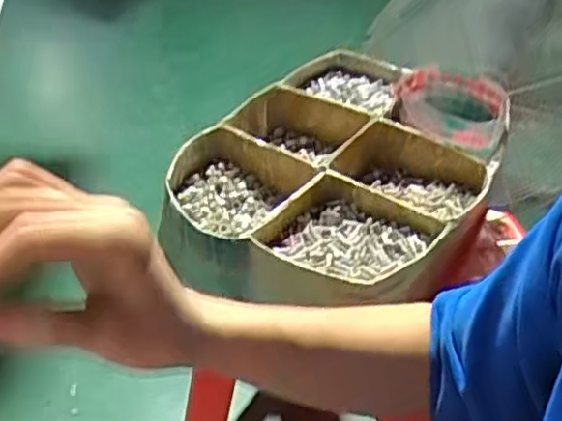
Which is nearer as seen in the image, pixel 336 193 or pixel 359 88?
pixel 336 193

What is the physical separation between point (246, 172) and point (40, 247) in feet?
1.403

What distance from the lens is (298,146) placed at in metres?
0.765

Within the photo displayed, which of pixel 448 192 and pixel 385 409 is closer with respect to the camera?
pixel 385 409

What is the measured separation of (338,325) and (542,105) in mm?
1020

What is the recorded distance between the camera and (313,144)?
779 millimetres

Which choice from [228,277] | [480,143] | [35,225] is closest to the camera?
[35,225]

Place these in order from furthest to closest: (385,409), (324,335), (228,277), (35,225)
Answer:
(228,277)
(385,409)
(324,335)
(35,225)

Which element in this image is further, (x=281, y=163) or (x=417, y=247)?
(x=281, y=163)

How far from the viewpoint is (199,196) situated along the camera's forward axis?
0.679 metres

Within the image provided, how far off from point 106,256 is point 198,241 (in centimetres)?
29.3

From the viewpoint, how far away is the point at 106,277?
0.286 metres

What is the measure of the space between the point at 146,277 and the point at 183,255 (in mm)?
293

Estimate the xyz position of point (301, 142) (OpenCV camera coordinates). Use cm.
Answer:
(2.3, -7.6, 77.1)

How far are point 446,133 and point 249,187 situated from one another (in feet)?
0.689

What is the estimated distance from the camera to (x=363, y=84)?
0.793 meters

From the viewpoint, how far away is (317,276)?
1.825ft

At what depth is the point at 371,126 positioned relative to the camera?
0.713m

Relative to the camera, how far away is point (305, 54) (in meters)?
2.182

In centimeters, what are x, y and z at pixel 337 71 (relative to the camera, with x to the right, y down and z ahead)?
(6.5, -16.0, 80.1)

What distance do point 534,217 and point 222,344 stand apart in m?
1.080

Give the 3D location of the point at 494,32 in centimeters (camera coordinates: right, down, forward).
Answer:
(38.2, -31.9, 123.5)

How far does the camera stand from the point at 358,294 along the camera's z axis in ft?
1.817
